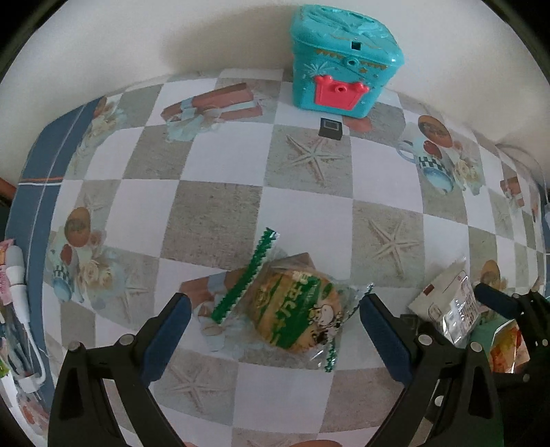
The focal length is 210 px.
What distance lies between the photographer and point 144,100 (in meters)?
0.172

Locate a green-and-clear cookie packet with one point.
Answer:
[292, 309]

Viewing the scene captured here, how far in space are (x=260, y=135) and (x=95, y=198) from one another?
0.169 metres

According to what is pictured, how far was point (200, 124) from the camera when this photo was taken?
16.4 cm

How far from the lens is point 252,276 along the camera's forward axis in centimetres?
11.8

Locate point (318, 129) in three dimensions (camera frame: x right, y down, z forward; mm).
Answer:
(38, -92, 162)

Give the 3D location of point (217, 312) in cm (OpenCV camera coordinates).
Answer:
(-3.5, 4.7, 12.3)

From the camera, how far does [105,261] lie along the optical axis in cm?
13.6

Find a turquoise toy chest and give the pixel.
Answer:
(340,58)

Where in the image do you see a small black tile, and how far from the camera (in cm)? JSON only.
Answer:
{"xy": [330, 127], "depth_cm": 16.2}

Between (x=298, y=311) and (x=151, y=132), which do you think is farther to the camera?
(x=151, y=132)

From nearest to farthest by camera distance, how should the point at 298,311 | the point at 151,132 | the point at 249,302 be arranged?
1. the point at 298,311
2. the point at 249,302
3. the point at 151,132

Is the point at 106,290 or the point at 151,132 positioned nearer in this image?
the point at 106,290

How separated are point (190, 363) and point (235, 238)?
97mm

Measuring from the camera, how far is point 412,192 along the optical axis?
0.149 metres

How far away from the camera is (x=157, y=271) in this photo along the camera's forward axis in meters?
0.136

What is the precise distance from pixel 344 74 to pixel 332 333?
0.561 ft

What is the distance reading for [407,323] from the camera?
12.7 cm

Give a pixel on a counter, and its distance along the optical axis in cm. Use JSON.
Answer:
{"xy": [220, 213], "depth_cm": 14.5}

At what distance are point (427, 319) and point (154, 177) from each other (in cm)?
24.0

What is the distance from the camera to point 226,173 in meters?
0.152
